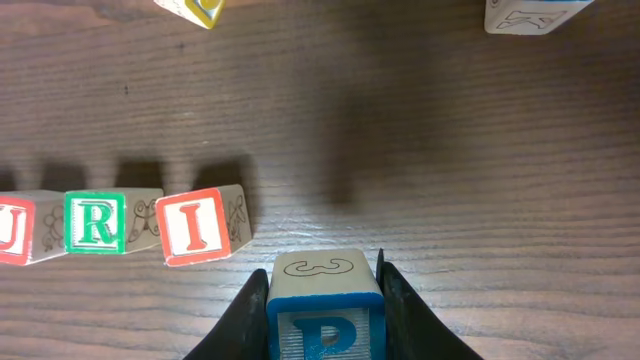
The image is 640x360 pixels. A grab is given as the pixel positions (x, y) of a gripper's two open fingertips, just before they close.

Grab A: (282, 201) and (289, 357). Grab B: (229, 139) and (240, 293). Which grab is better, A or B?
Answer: B

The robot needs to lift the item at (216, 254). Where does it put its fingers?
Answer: [[178, 184], [256, 252]]

